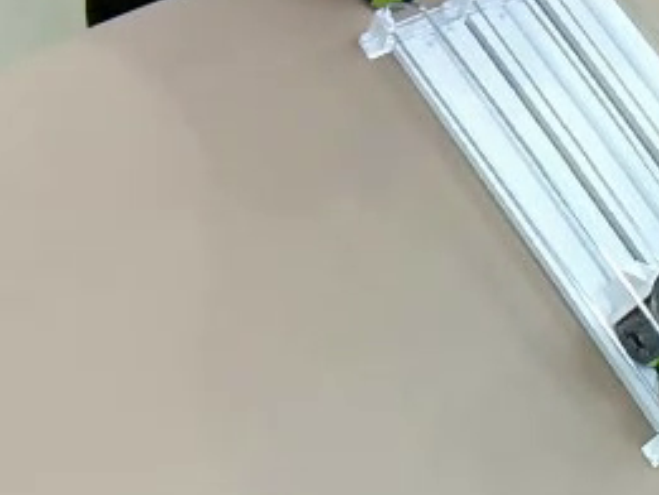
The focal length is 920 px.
The distance from the camera to point (x=433, y=339) is 0.599 metres.
A string stretched from point (x=54, y=423) to point (x=556, y=16) would measure 0.497 metres.
The camera sees point (x=54, y=423) at a depth of 0.533 metres.
The vector from point (x=569, y=493) to point (x=433, y=339) has a length of 0.138 metres.
Relative to the camera, point (x=521, y=423) sits at a depth of 0.588 metres.
The distance separating point (x=97, y=367) and point (x=521, y=423) is roughly 0.277 metres.
The scene depth at point (x=97, y=367) is 0.550 metres.
